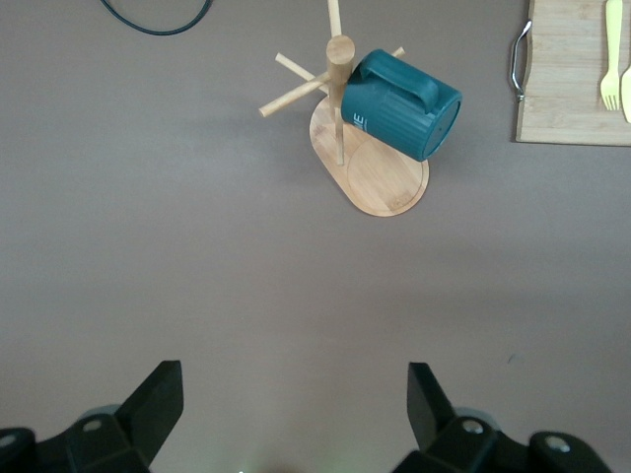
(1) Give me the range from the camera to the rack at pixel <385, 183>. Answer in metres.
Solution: 0.606
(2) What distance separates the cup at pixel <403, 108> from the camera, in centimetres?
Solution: 35.6
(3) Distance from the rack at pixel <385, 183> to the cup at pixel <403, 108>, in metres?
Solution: 0.253
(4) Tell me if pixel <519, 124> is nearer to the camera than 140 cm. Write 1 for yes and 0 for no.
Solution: 1
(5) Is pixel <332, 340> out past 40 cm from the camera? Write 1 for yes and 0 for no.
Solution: 1
